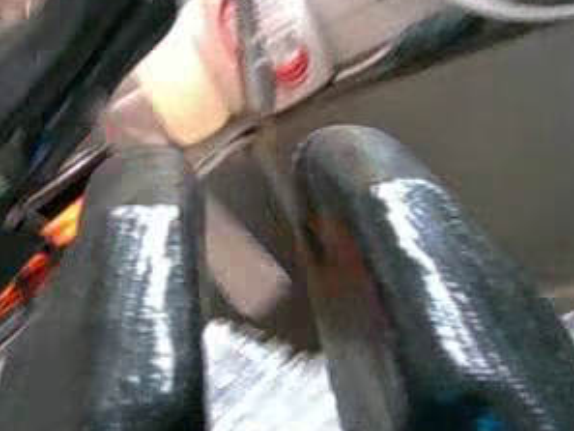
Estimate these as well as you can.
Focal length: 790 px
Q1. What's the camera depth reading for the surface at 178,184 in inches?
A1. about 3.1 inches

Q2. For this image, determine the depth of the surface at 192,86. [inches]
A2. about 30.9 inches

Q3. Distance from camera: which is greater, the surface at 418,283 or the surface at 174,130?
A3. the surface at 174,130

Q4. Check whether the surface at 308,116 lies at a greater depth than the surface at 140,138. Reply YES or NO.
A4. NO

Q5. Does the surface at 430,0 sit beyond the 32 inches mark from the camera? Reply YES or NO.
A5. NO

